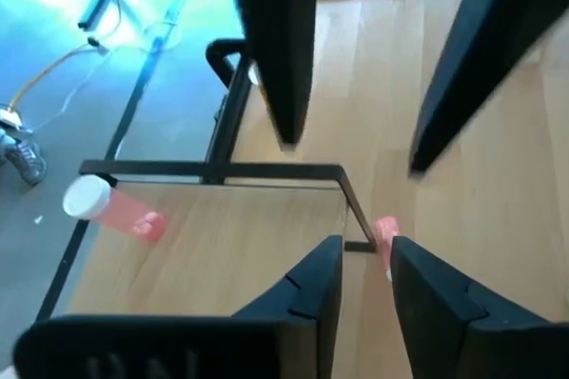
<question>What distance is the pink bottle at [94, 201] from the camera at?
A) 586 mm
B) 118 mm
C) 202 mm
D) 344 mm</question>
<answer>C</answer>
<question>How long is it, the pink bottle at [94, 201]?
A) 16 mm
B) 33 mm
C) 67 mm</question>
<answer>C</answer>
